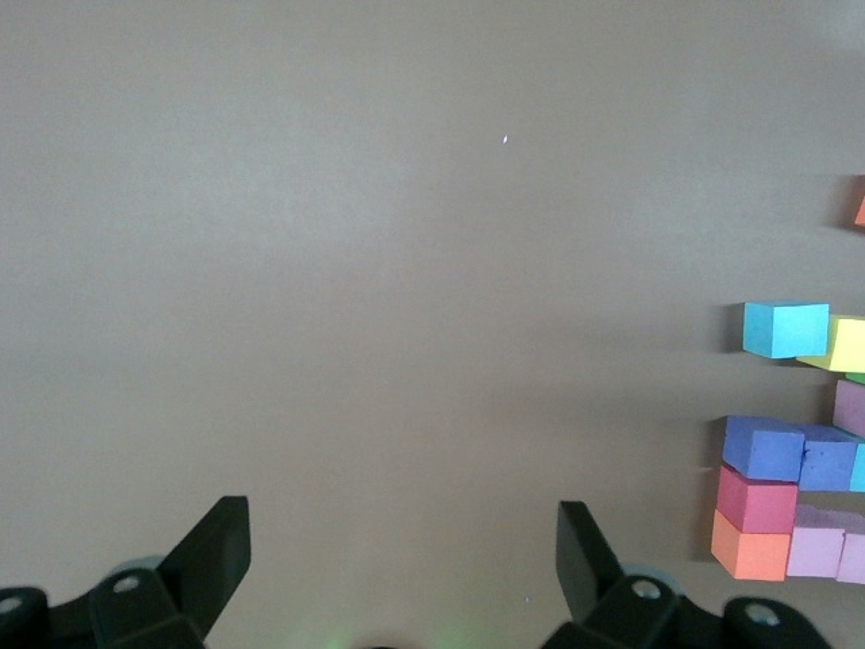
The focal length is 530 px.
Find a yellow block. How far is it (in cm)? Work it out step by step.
Pixel: (845, 357)
Endpoints: (831, 317), (831, 369)
Size in pixels = 369 - 317 = 52 px
Real size ≈ 6.1 cm
Depth = focal length * real size / size in pixels = 530 * 6.1 / 52 = 62.2 cm
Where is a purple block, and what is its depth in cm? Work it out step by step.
Pixel: (818, 530)
Endpoints: (812, 576), (822, 511)
Size in pixels = sqrt((822 - 812)^2 + (576 - 511)^2) = 66 px
Real size ≈ 7.9 cm
Depth = focal length * real size / size in pixels = 530 * 7.9 / 66 = 63.4 cm
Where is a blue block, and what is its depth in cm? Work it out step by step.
Pixel: (781, 330)
Endpoints: (786, 302), (786, 357)
Size in pixels = 357 - 302 = 55 px
Real size ≈ 6.3 cm
Depth = focal length * real size / size in pixels = 530 * 6.3 / 55 = 60.7 cm
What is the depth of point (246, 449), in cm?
67.7
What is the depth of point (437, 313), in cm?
64.7
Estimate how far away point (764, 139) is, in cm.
61.0
